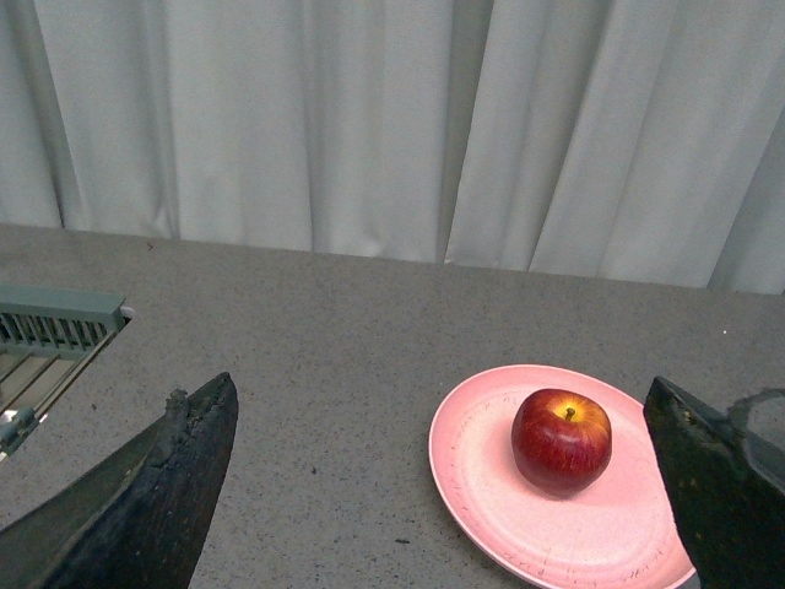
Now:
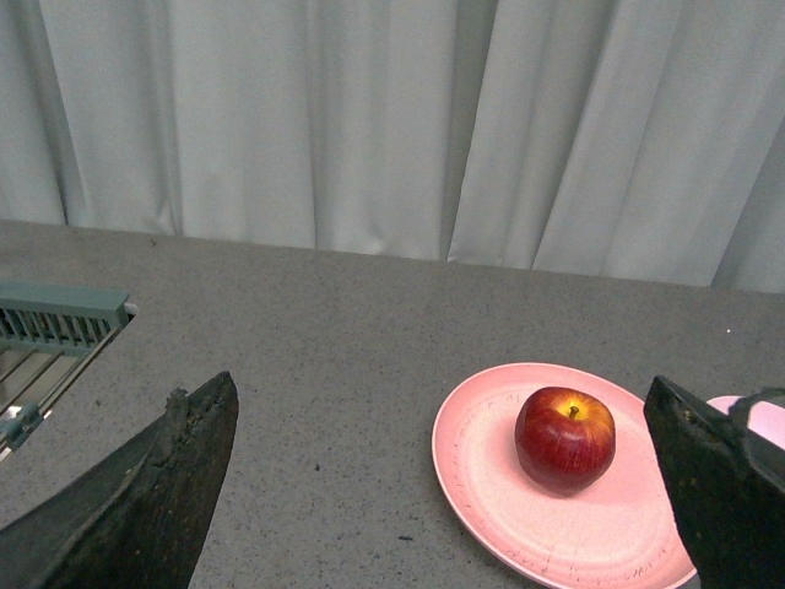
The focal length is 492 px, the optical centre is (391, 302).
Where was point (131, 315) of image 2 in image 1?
[128, 319]
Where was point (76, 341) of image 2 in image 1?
[73, 345]
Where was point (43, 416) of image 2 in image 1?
[39, 420]
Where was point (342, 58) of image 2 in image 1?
[338, 61]
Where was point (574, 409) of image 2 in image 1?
[570, 411]
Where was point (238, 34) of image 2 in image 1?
[234, 38]
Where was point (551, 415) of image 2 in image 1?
[547, 417]
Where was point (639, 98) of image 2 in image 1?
[634, 100]
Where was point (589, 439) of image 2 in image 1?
[585, 441]
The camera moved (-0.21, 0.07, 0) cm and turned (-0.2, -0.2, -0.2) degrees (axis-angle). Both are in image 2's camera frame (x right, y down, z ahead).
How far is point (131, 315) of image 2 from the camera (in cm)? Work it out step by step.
Match in image 1: (128, 319)
Lens distortion: small
With the camera's turn undone = (128, 319) rotated by (0.2, 0.2, 0.2) degrees = (130, 316)
Parallax in x = 130 - 131 = -1 px, too small to triangulate
Estimated depth ≈ 61.5 cm
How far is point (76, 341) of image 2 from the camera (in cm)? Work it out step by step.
Match in image 1: (73, 345)
Lens distortion: small
With the camera's turn undone = (73, 345) rotated by (0.2, 0.2, 0.2) degrees = (75, 342)
Parallax in x = 75 - 76 = -1 px, too small to triangulate
Estimated depth ≈ 61.6 cm
